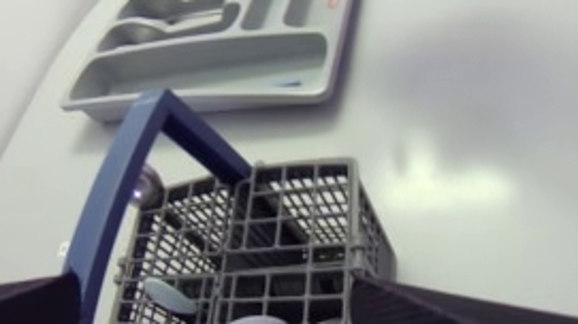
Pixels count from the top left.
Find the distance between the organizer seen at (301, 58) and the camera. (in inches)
about 19.9 inches
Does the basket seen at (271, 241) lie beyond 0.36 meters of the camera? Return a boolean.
false
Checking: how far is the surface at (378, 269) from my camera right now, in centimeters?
about 29.9 centimeters
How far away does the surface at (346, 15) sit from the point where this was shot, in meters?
about 0.483 meters
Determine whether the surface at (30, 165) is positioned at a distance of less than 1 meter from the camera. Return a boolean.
true
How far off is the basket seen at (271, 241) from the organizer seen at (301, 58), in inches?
about 11.2 inches
